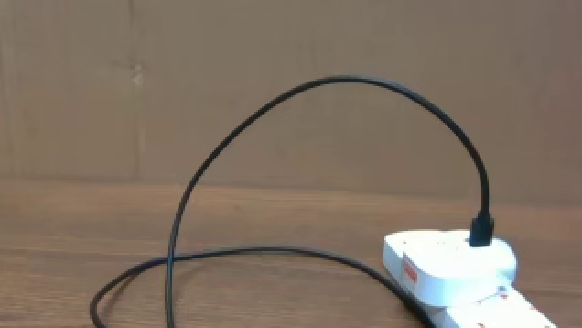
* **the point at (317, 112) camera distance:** 61 centimeters
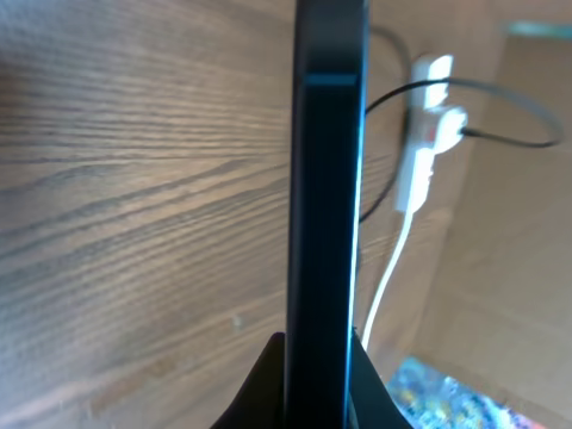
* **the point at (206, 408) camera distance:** 32 centimeters
